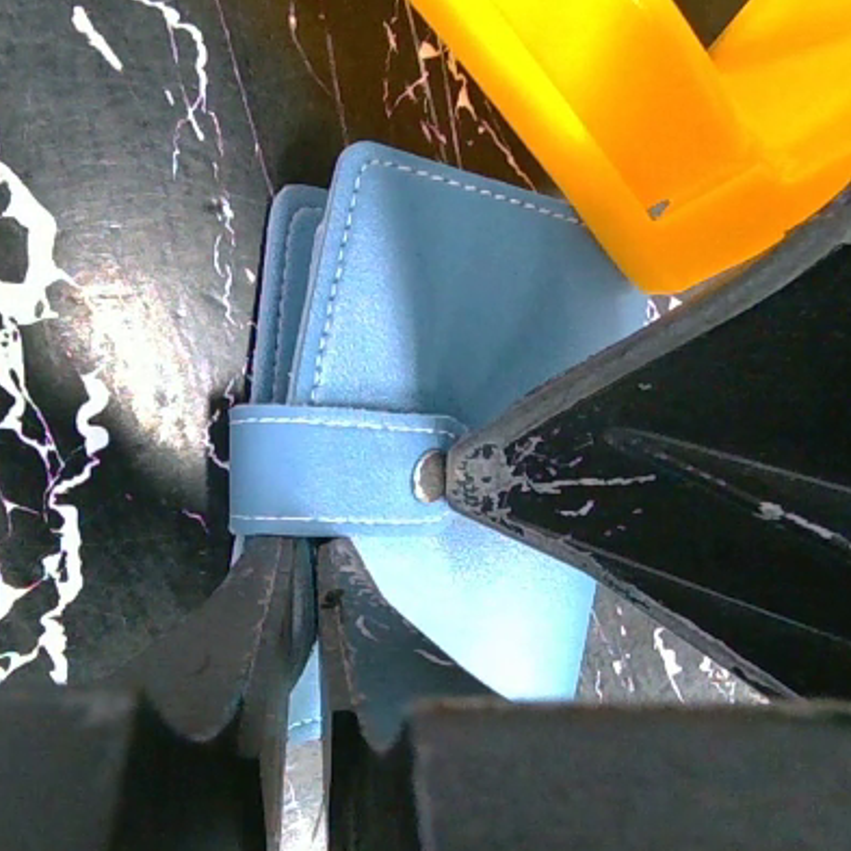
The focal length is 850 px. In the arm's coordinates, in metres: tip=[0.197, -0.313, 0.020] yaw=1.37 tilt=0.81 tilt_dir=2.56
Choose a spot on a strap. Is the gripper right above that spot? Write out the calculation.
Strap: at (317, 470)
Going straight down, the gripper lands at: (301, 550)
Gap right in the picture ≈ -0.001 m
Gap up in the picture ≈ 0.016 m
Picture right, in the arm's axes = (cos(yaw), sin(yaw)) = (cos(1.37), sin(1.37)) = (0.199, 0.980)
Picture up, in the arm's axes = (-sin(yaw), cos(yaw)) = (-0.980, 0.199)
Move = gap right × picture right + gap up × picture up = -0.001 × (0.199, 0.980) + 0.016 × (-0.980, 0.199) = (-0.016, 0.002) m
Goal = tip + move = (0.197, -0.313) + (-0.016, 0.002) = (0.181, -0.311) m
Length of the move = √((-0.016)² + 0.002²) = 0.016 m
Lined up (within 0.02 m)? 0.016 < 0.02, so yes
